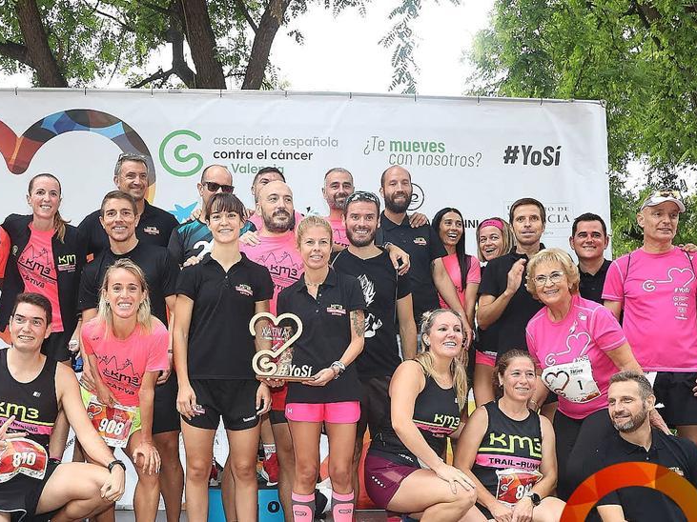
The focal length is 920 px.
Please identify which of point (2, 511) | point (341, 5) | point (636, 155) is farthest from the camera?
point (636, 155)

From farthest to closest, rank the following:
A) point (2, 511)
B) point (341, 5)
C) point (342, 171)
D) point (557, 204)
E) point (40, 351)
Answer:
point (341, 5), point (557, 204), point (342, 171), point (40, 351), point (2, 511)

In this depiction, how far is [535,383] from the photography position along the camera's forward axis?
4.76 metres

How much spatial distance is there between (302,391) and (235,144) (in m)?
2.60

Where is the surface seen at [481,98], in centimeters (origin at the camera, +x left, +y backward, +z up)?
(-96, -690, 119)

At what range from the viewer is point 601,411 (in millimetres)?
4562

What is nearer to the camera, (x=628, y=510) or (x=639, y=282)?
(x=628, y=510)

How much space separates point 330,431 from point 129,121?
121 inches

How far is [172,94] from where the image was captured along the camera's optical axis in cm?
653

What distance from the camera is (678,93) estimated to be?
9353 mm

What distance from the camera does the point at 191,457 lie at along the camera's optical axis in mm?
4493

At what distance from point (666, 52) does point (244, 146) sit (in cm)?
473

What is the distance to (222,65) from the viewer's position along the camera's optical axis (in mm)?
10467

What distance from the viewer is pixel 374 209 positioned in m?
5.01

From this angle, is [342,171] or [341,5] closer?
[342,171]

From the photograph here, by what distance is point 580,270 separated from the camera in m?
5.65

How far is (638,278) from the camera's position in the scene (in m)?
5.22

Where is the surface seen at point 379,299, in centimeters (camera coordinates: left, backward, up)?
(-17, -501, -21)

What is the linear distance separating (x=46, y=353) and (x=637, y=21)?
26.7 ft

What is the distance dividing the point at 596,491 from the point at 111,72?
29.1 feet

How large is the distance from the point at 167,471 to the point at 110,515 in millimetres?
372

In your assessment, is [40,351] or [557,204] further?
[557,204]

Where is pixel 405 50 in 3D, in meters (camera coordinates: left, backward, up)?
(-0.24, -3.98, 0.90)
